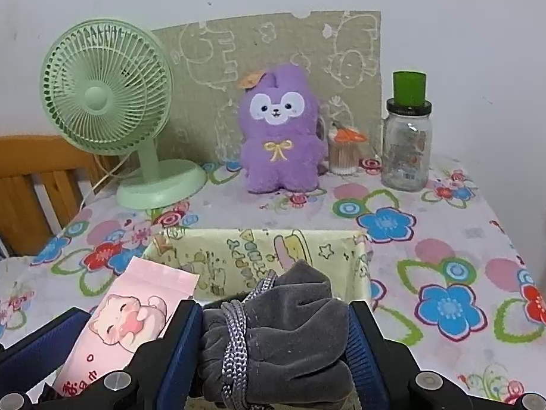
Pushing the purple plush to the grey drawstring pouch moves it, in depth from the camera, closer
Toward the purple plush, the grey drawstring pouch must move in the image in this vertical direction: up.
